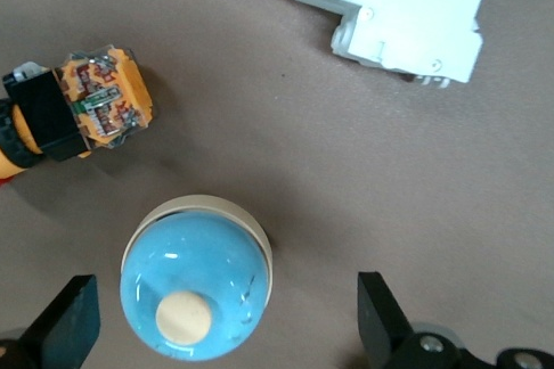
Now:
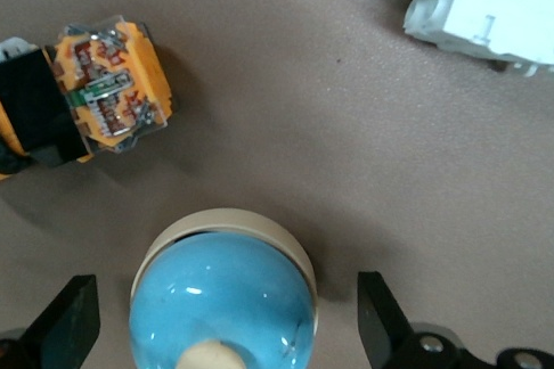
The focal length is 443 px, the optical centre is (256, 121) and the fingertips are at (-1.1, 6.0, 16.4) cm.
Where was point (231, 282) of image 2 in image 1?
[200, 249]
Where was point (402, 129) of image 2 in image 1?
[336, 128]
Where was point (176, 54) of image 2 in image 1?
[155, 72]
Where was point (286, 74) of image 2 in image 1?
[242, 86]
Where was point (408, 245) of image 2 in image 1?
[344, 221]
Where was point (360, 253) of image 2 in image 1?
[307, 228]
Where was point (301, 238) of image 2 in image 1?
[259, 217]
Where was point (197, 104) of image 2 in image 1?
[173, 111]
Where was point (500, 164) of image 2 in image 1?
[414, 154]
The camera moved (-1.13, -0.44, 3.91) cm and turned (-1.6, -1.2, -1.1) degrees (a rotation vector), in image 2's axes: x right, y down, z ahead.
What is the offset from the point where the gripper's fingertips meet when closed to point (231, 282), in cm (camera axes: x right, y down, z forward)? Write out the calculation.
In image 1: (200, 249)
Lens distortion: small
With the camera's turn undone = (200, 249) rotated by (1.6, 1.2, 1.1) degrees = (207, 234)
Parallax in y = 234 - 282 = -48 px
Pixels from centre = 234 - 121 = 113 px
Depth = (focal length * move down - pixels from centre * move ahead) / parallax = (443 * (-0.44) - 113 * 3.91) / (-48) = (-194.92 - 441.83) / (-48) = -636.75 / (-48) = 13.3 cm
Right of the camera = (x - centre x) * depth / focal length = (231 - 256) * 13.3 / 443 = -0.8 cm
Down from the camera = (y - centre y) * depth / focal length = (282 - 121) * 13.3 / 443 = 4.8 cm
Offset = (right, down, depth) - fingertips = (-0.8, 4.8, 13.3) - (-1.1, 6.0, 16.4) = (0.3, -1.2, -3.1) cm
Between the fingers? maybe
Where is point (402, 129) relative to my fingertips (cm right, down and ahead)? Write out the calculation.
In image 1: (336, 128)
Lens distortion: small
With the camera's turn undone = (336, 128) rotated by (1.6, 1.2, 1.1) degrees = (346, 117)
Parallax in x = 346 - 402 = -56 px
Pixels from centre = 346 - 256 = 90 px
Depth = (focal length * move right - pixels from centre * move ahead) / parallax = (443 * (-1.13) - 90 * 3.91) / (-56) = (-500.59 - 351.9) / (-56) = -852.49 / (-56) = 15.2 cm
Right of the camera = (x - centre x) * depth / focal length = (402 - 256) * 15.2 / 443 = 5.0 cm
Down from the camera = (y - centre y) * depth / focal length = (129 - 121) * 15.2 / 443 = 0.3 cm
Offset = (right, down, depth) - fingertips = (5.0, 0.3, 15.2) - (-1.1, 6.0, 16.4) = (6.1, -5.7, -1.2) cm
Between the fingers? no
